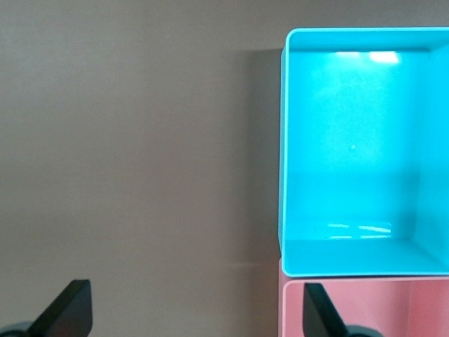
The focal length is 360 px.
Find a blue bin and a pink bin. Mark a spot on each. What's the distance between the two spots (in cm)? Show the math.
Blue bin: pixel (378, 115), depth ≈ 54.7 cm
Pink bin: pixel (412, 311), depth ≈ 59.1 cm
Gap across the image ≈ 32.7 cm
Depth gap = 59.1 − 54.7 = 4.4 cm
Straight-line distance = √(gap across the image² + depth gap²) = √(32.7² + 4.4²) = 33.0 cm
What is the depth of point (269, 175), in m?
0.56
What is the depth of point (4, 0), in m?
0.52
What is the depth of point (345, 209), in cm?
57.3
